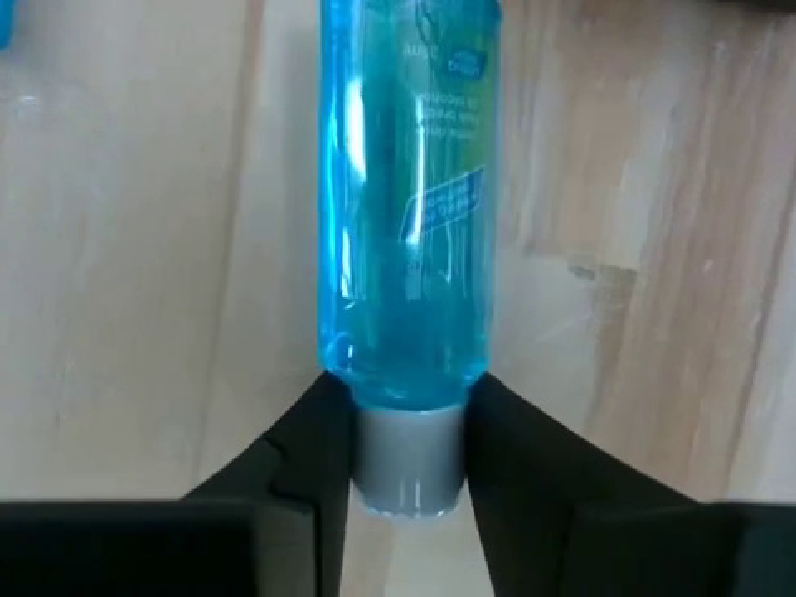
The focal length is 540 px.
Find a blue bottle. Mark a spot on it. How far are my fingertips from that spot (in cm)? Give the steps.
Where the fingertips would meet: pixel (406, 392), depth ≈ 10.9 cm
Blue bottle: pixel (405, 199), depth ≈ 8.6 cm
Forward = object depth − fingertip depth = 8.6 − 10.9 = -2.3 cm
Right of the fingertips ≈ -0.2 cm
Down from the fingertips ≈ -3.5 cm
Total distance = √(forward² + right² + down²) = √((-2.3)² + (-0.2)² + (-3.5)²) = 4.2 cm
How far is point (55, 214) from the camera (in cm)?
10.0
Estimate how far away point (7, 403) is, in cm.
10.2
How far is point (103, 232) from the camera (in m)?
0.101
